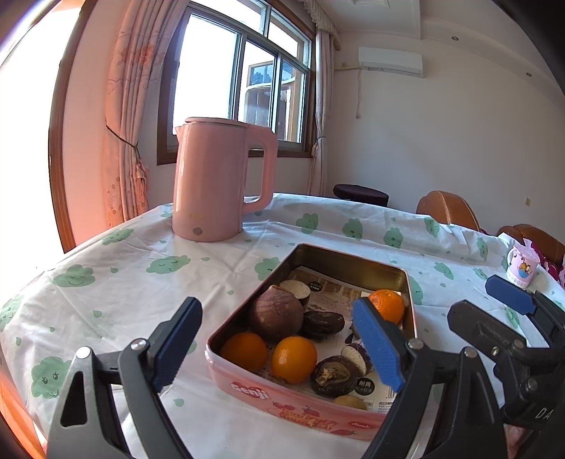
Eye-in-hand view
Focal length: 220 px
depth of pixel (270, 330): 16.4 centimeters.
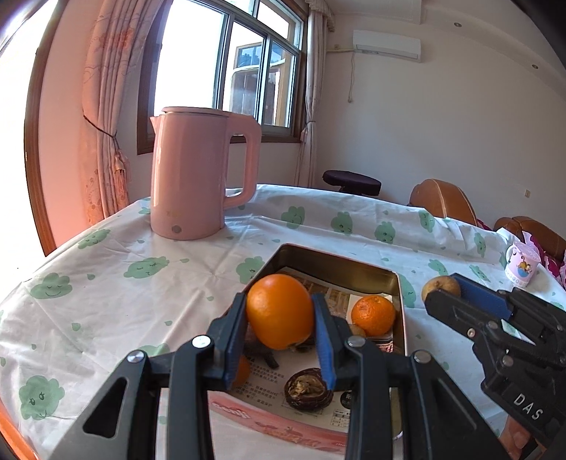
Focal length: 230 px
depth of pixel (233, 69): 129.9 centimeters.
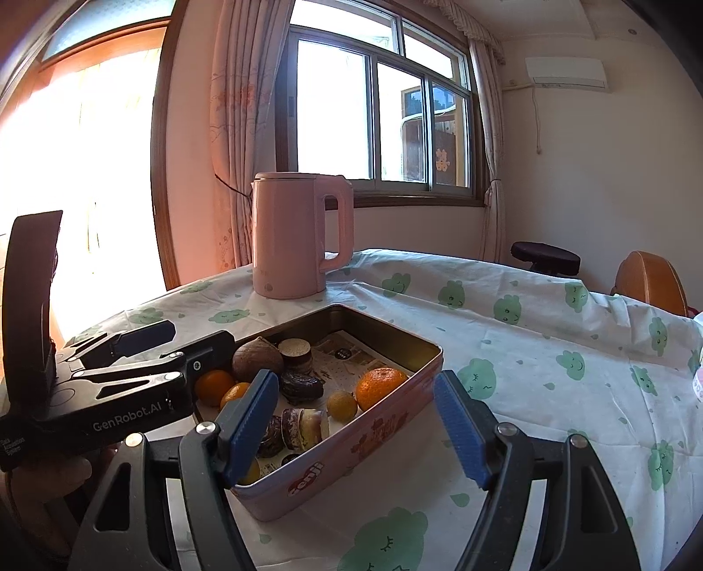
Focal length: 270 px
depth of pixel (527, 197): 193.6 centimeters.
